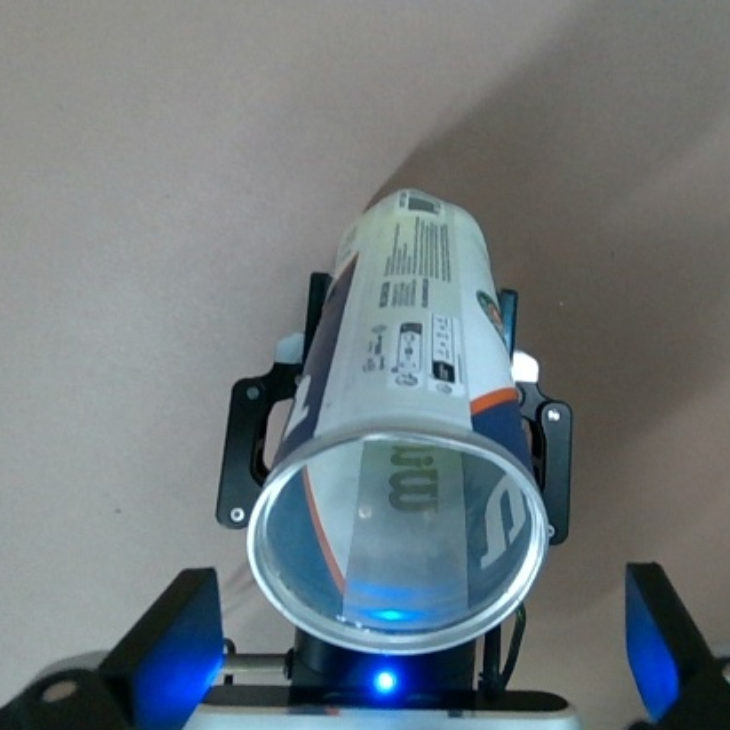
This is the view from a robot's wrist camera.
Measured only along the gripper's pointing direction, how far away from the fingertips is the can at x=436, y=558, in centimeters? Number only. 3.3
